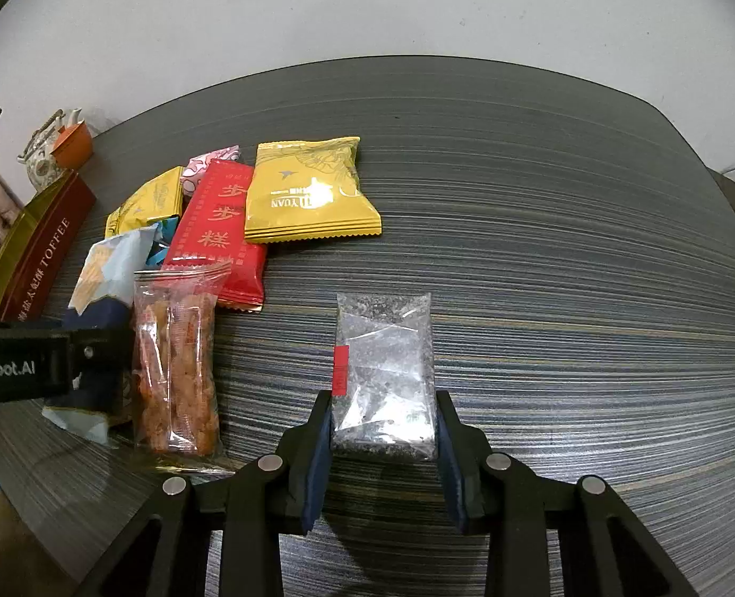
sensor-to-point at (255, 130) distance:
261 millimeters
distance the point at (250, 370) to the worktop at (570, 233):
184 millimeters
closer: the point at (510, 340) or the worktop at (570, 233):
The point at (510, 340)
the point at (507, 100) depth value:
248 millimeters
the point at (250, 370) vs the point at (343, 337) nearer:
The point at (343, 337)
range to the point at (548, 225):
164 millimeters
